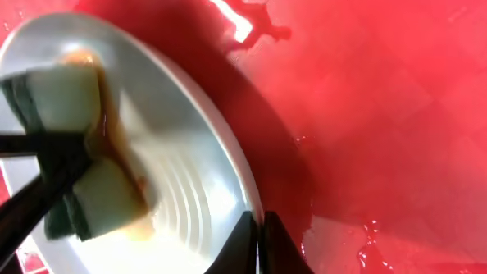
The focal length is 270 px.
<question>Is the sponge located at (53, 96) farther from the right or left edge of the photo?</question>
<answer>Right</answer>
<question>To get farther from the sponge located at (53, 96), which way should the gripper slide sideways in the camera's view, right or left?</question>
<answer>Right</answer>
